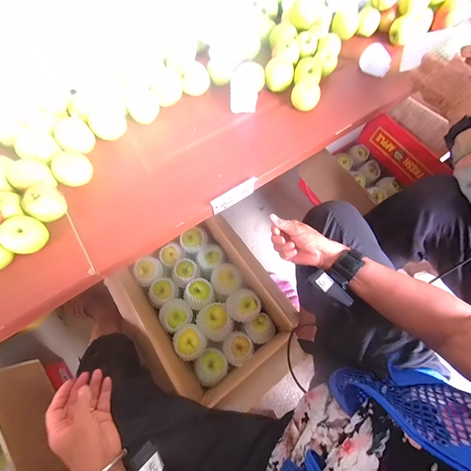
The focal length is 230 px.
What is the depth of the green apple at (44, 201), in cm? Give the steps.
Edge pixels: (21, 204), (67, 204)
Real size ≈ 8.2 cm
Size in pixels = 67 − 21 = 46 px
Depth = focal length × real size / size in pixels = 230 × 8.2 / 46 = 41.0 cm
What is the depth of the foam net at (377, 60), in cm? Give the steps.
Edge pixels: (374, 42), (375, 77)
Real size ≈ 8.8 cm
Size in pixels = √((375 − 374)² + (77 − 42)²) = 35 px
Depth = focal length × real size / size in pixels = 230 × 8.8 / 35 = 57.8 cm
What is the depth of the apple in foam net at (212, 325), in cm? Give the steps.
Edge pixels: (205, 306), (226, 337)
Real size ≈ 9.7 cm
Size in pixels = √((226 − 205)² + (337 − 306)²) = 37 px
Depth = focal length × real size / size in pixels = 230 × 9.7 / 37 = 60.3 cm
